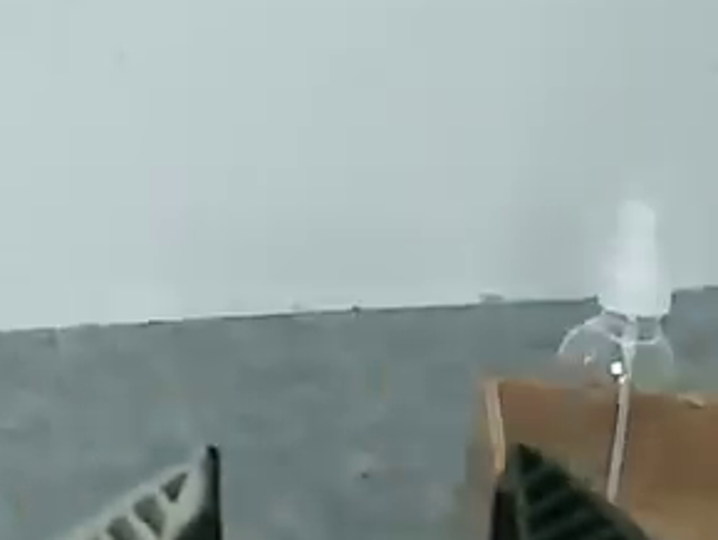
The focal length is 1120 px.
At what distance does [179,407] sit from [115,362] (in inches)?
1.79

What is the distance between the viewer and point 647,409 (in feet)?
1.513

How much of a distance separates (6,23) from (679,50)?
313 millimetres

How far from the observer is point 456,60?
1.747 ft

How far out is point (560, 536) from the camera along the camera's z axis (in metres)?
0.105

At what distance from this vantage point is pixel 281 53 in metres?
0.516

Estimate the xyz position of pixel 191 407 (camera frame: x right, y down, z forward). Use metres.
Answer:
(-0.074, 0.061, 0.491)

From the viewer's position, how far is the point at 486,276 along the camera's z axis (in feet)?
1.983

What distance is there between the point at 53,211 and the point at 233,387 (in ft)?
0.429

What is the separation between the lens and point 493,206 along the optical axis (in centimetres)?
58.5

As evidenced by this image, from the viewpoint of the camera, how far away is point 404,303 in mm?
601

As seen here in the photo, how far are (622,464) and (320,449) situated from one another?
126 millimetres

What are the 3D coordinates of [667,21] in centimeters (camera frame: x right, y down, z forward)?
(14.5, -11.7, 53.3)

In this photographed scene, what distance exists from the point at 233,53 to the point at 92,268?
0.138m

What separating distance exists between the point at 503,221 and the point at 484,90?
0.079 m

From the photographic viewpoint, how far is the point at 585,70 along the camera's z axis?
0.545 meters

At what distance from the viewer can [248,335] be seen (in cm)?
53.7

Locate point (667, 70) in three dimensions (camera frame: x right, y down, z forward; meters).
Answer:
(0.151, -0.097, 0.552)
